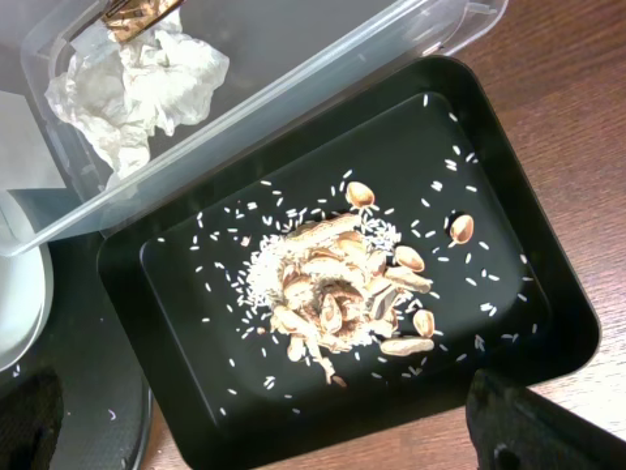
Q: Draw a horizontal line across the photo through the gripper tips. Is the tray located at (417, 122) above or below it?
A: Above.
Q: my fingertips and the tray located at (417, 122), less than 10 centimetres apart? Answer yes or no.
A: No.
